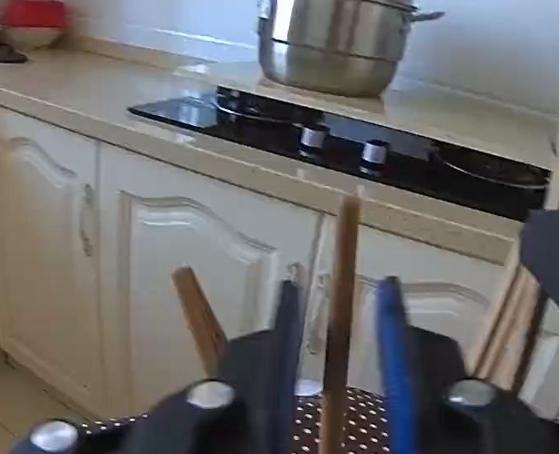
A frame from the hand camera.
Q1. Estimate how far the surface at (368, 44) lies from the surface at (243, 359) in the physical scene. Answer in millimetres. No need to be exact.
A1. 802mm.

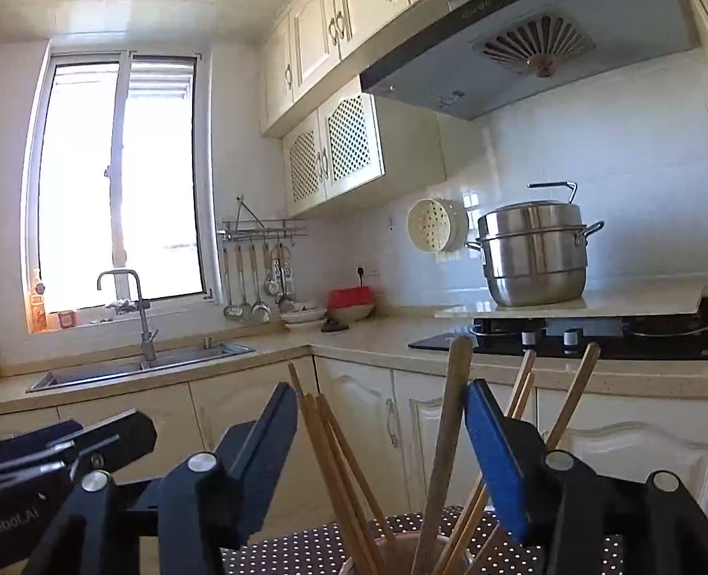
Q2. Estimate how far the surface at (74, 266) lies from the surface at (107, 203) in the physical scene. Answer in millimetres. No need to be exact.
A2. 319mm.

